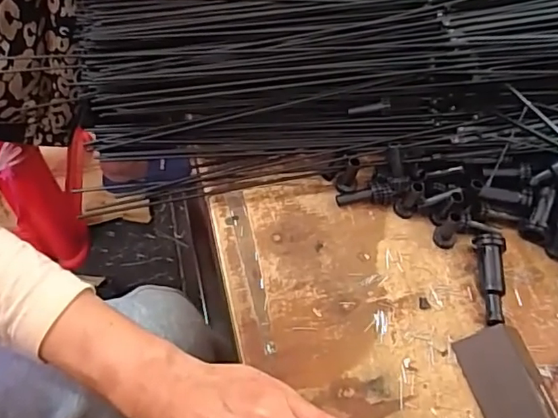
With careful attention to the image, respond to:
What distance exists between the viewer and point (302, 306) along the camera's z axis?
0.41 m

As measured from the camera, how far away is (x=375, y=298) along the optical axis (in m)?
0.42

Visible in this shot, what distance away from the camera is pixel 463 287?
0.43 meters

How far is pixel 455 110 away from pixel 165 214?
890mm

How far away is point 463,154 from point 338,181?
0.352ft

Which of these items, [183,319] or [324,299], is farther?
[183,319]

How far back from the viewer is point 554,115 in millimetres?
455

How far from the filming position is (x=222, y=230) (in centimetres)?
42.9

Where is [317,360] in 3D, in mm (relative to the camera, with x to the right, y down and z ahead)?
(26, 104, 386)

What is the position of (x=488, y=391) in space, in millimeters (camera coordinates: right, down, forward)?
(140, 120, 382)

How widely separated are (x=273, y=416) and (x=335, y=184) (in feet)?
0.66

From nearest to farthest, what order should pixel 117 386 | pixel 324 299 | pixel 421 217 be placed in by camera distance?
pixel 117 386 < pixel 324 299 < pixel 421 217

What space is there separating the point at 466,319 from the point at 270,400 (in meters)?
0.17

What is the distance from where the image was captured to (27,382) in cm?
41.6

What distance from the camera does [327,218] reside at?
448 mm

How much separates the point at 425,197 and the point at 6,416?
1.215ft

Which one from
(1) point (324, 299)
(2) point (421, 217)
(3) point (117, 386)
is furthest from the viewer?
(2) point (421, 217)

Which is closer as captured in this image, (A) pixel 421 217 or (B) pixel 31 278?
(B) pixel 31 278

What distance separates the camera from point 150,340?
14.73 inches

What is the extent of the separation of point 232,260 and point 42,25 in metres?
0.48

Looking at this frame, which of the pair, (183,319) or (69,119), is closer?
(183,319)

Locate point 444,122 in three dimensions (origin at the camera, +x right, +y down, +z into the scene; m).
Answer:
(0.145, -0.078, 0.465)

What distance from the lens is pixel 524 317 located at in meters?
0.42
